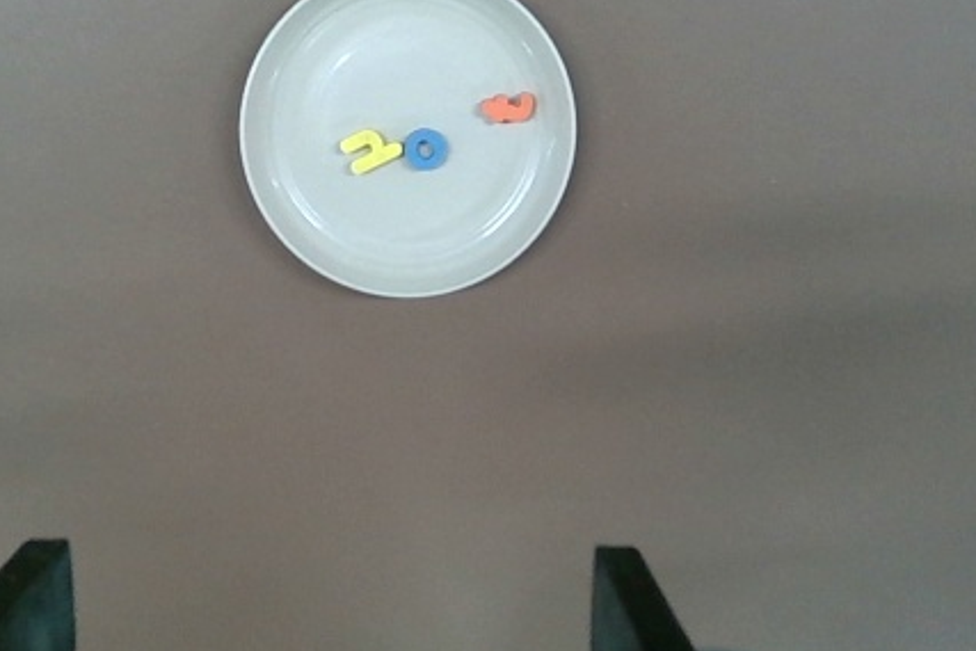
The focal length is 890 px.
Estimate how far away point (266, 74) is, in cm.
52.0
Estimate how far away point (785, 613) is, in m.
0.62
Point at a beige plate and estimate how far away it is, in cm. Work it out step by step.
Position in the image: (396, 35)
Edges: (238, 130), (577, 130)
Apparent size = 577 − 238 = 339 px
Physical size ≈ 20.0 cm
Depth = focal length × physical size ÷ apparent size = 890 × 20.0 ÷ 339 = 52.5 cm
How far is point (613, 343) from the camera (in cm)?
57.5
